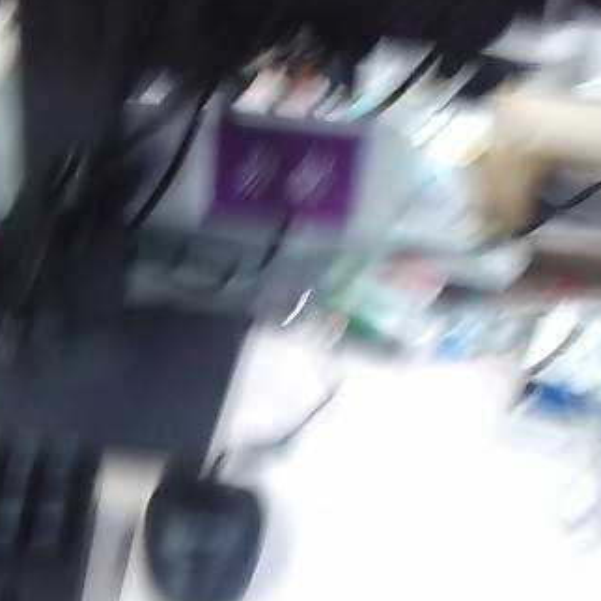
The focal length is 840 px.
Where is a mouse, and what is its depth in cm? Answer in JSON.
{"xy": [204, 521], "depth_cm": 41.9}
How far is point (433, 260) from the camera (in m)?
0.71
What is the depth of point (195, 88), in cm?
54.5
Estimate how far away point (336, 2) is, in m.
0.42
